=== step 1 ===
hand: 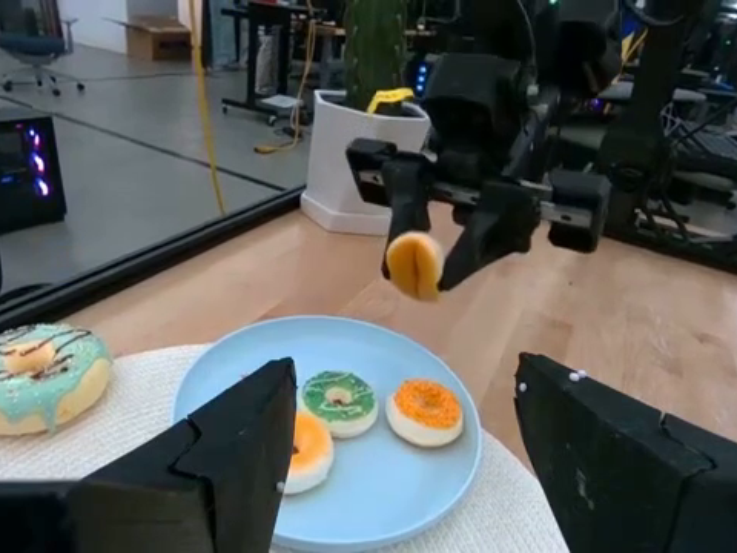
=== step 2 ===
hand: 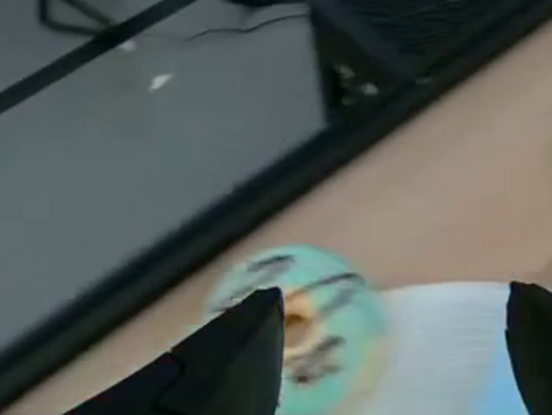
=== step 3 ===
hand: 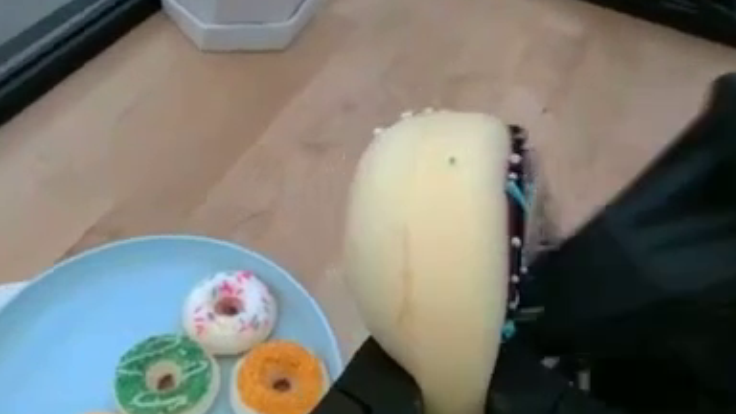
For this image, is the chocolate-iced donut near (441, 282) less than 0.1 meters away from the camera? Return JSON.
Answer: {"answer": true}
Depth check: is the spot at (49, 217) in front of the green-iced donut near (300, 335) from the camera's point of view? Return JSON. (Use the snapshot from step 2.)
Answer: {"answer": false}
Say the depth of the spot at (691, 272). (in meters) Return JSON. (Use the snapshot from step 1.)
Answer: {"answer_m": 0.63}
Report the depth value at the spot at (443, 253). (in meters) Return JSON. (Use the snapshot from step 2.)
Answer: {"answer_m": 0.27}
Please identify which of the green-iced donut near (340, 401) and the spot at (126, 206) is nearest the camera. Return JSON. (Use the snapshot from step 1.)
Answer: {"answer": "green-iced donut near (340, 401)"}
